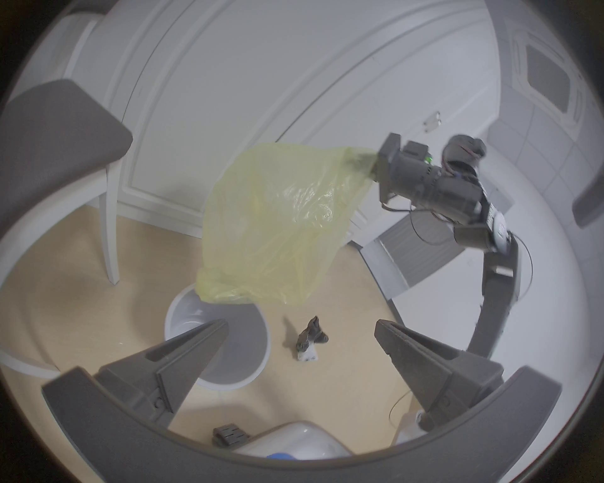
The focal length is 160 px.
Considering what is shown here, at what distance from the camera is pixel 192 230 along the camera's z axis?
0.586 m

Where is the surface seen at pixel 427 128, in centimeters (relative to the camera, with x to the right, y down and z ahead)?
(54.0, -48.7, 49.7)

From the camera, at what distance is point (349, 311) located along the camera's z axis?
119.3 centimetres

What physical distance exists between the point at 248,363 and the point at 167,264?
426 mm

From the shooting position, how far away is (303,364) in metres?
0.615

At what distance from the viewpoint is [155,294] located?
383mm

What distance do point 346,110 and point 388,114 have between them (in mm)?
173

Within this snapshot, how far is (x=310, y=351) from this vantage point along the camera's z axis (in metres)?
0.619

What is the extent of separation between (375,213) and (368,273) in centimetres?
160.8

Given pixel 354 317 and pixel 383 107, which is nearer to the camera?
pixel 383 107

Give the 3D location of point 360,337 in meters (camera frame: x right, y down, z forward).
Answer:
(0.441, 0.710, 1.070)

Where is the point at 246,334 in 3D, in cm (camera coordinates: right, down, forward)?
(-14.9, 24.8, 39.1)

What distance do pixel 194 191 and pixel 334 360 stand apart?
39.54 inches

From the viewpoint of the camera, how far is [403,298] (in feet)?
6.516

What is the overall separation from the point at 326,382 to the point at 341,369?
0.506ft

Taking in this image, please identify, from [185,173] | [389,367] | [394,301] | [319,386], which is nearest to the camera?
[185,173]

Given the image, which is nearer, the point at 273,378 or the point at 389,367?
the point at 273,378

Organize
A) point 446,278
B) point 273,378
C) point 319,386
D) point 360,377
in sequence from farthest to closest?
point 446,278 > point 360,377 > point 319,386 > point 273,378

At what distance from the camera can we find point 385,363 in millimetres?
1076

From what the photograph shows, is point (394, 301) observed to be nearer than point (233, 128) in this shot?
No

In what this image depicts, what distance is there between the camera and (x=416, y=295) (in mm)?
1868

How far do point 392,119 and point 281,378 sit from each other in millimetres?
1039

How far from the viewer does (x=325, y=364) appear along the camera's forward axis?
69.7 cm
